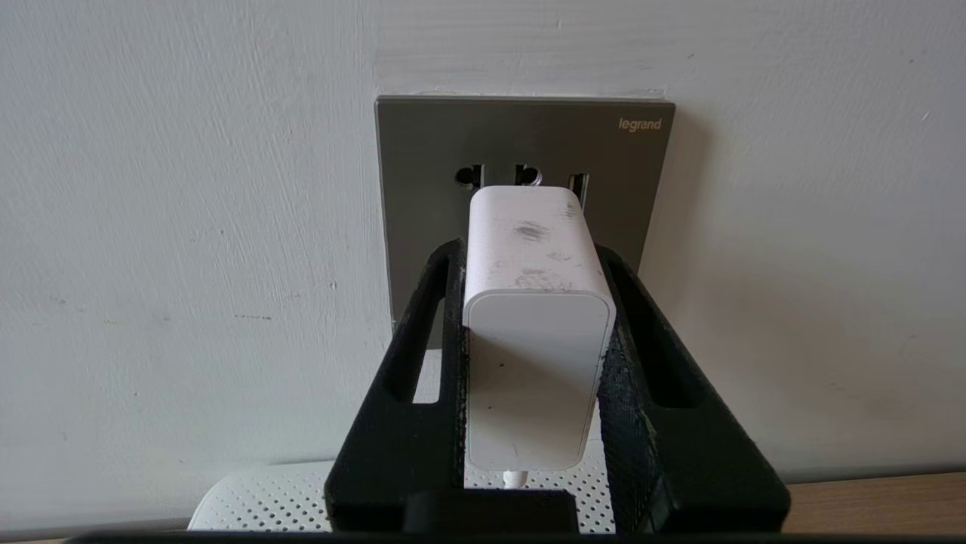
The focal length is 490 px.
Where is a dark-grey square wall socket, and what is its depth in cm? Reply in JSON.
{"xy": [464, 144], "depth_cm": 14.3}
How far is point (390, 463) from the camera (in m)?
0.070
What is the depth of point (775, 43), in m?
0.144
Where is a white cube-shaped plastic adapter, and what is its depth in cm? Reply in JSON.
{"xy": [538, 303], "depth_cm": 9.5}
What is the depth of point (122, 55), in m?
0.131
